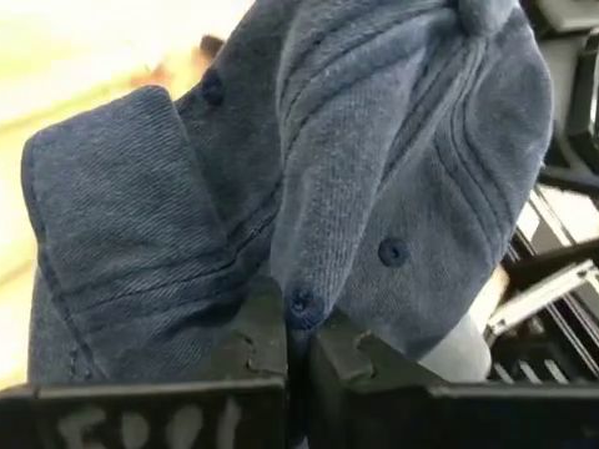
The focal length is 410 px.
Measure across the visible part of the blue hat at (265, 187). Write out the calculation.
Physical size ≈ 15.1 cm
Edges: (27, 197), (534, 177)
Size in pixels = sqrt((534 - 27)^2 + (197 - 177)^2) = 507 px
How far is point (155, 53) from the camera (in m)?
0.437
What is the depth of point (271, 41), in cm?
11.3
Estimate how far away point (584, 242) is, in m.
0.532
